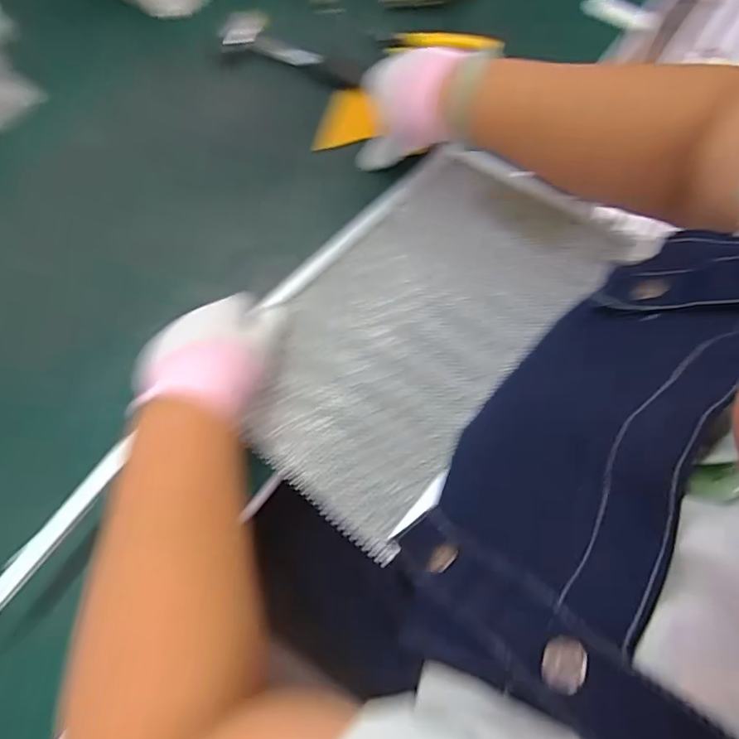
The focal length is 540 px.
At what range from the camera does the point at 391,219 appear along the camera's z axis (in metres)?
0.484

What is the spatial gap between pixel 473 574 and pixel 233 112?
0.501 m

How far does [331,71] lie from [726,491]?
0.530m

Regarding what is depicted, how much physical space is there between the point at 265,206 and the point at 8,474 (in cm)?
35.1

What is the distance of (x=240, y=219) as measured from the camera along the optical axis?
533 millimetres

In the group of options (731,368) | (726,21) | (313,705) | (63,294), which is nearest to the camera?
(731,368)

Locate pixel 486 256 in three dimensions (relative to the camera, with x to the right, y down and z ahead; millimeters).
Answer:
(103, -100, 474)

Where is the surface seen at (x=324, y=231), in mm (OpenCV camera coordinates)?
(-44, -135, 525)

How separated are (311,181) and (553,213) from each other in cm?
23.1

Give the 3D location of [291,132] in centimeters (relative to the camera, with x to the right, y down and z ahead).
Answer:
(-7.8, -23.7, 53.7)

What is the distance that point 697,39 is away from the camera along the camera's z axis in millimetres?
759

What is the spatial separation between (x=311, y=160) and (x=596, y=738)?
0.506 metres

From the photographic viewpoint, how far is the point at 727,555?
171mm

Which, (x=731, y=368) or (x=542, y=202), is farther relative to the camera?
(x=542, y=202)

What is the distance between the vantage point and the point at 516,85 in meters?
0.396

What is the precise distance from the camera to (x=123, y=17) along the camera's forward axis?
22.96 inches

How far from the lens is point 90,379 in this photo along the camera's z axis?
21.00 inches

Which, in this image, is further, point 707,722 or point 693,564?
point 693,564

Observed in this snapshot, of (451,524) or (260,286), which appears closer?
(451,524)

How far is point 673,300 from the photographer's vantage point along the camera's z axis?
10.62 inches

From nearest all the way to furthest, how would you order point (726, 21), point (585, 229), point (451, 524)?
point (451, 524) < point (585, 229) < point (726, 21)

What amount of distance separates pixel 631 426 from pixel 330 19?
57.1cm

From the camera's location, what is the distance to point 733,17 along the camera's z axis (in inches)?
30.58
